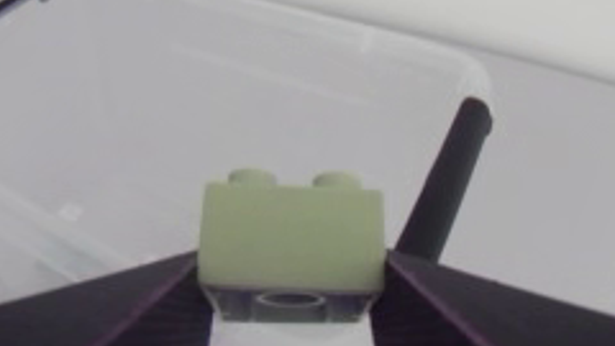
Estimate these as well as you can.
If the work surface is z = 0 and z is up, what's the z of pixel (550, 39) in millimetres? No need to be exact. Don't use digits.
twenty-eight millimetres

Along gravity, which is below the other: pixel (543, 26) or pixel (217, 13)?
pixel (543, 26)

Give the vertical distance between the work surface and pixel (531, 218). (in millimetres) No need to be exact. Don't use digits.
zero millimetres

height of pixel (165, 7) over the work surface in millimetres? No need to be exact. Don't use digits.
one hundred sixty millimetres

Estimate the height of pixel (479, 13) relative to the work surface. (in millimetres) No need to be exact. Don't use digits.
thirty-eight millimetres

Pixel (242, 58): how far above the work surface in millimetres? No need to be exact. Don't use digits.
one hundred thirty-nine millimetres

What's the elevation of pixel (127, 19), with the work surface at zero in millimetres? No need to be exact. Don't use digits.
one hundred forty-four millimetres

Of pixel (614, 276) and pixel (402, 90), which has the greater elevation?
pixel (402, 90)

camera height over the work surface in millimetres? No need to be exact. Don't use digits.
three hundred thirty millimetres

